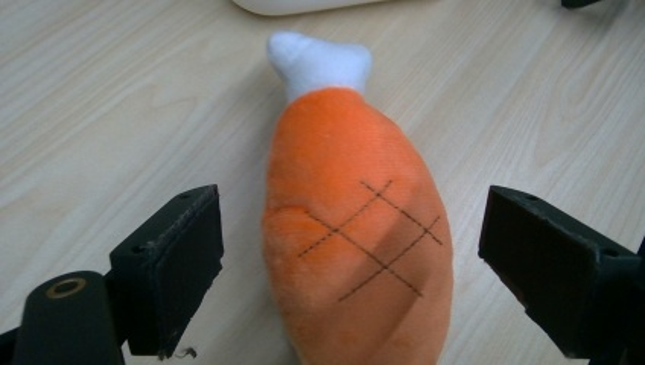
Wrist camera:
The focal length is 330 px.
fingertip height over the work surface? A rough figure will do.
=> ~53 mm
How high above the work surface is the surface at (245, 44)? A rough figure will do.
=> ~0 mm
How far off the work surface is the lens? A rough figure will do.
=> ~163 mm
